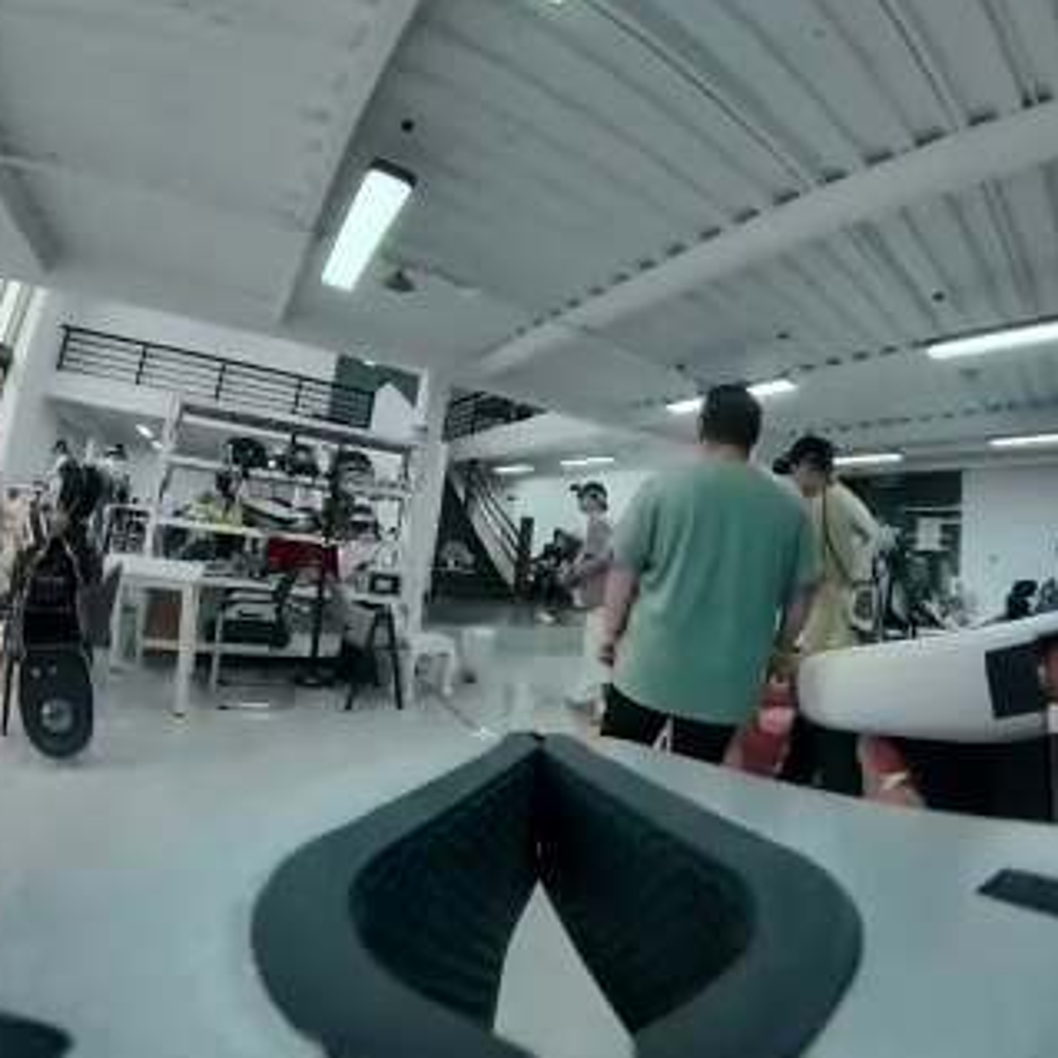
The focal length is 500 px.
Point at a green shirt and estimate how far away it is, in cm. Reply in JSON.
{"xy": [708, 578], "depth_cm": 133.7}
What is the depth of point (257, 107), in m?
1.778
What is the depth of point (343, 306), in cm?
393.1
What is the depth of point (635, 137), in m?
1.916
